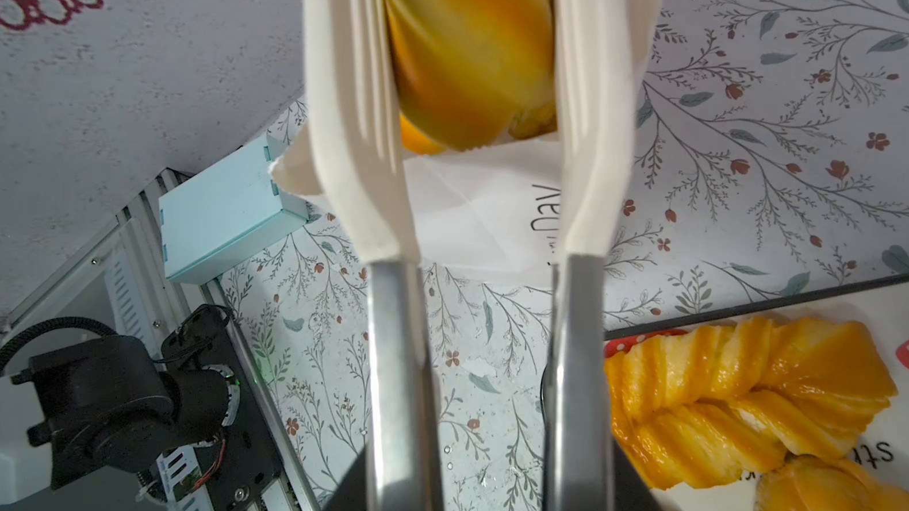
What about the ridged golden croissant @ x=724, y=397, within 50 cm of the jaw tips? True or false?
true
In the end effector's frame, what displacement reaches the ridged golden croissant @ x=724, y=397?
16.9 cm to the right; 15.3 cm down; 12.5 cm forward
